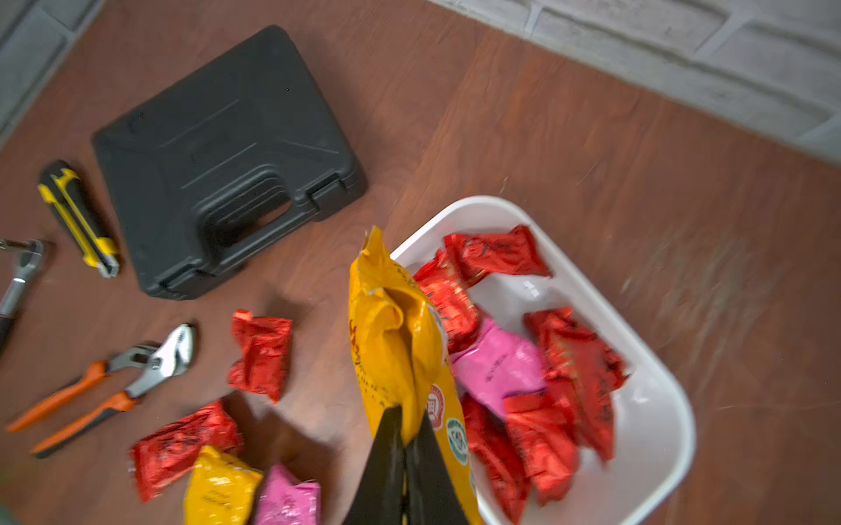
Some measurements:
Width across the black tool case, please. 22.0 centimeters
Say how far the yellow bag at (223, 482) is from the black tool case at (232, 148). 27.7 centimeters
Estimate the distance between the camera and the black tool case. 27.7 centimeters
